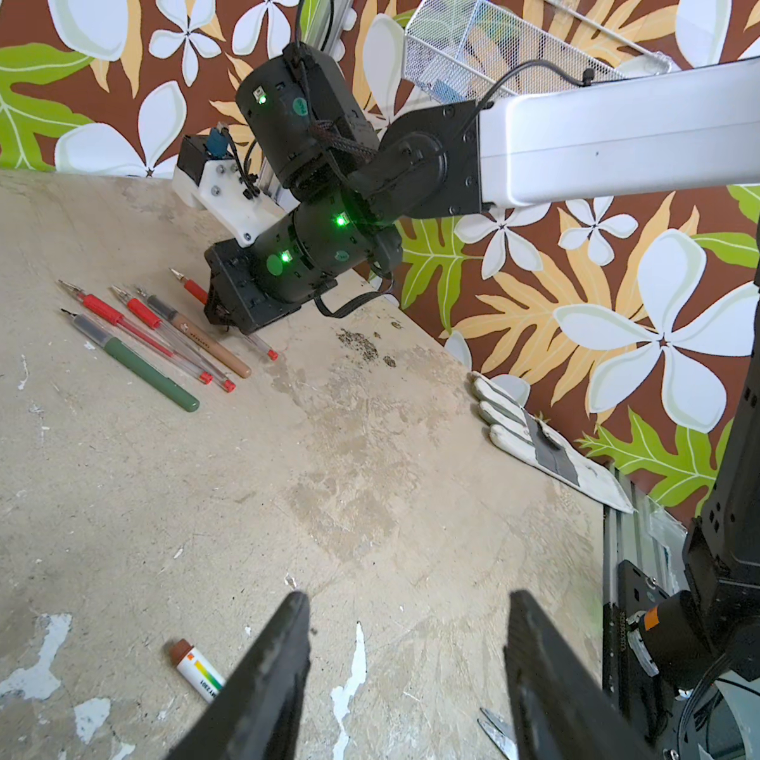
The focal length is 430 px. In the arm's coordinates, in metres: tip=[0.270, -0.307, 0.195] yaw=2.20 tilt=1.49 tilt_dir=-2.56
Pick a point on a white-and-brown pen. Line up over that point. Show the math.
White-and-brown pen: at (196, 671)
Going straight down, the gripper lands: below the image
Error right in the image: about -0.025 m
Error up in the image: about 0.053 m
Image right, in the arm's axes = (cos(yaw), sin(yaw)) = (cos(2.20), sin(2.20)) = (-0.589, 0.808)
Image up, in the arm's axes = (-sin(yaw), cos(yaw)) = (-0.808, -0.589)
Move = error right * image right + error up * image up = -0.025 * (-0.589, 0.808) + 0.053 * (-0.808, -0.589) = (-0.028, -0.051) m
Goal = tip + move = (0.270, -0.307) + (-0.028, -0.051) = (0.242, -0.358) m
Length of the move = sqrt((-0.028)^2 + (-0.051)^2) = 0.058 m
Already lined up (within 0.02 m)? 0.058 >= 0.02, so no
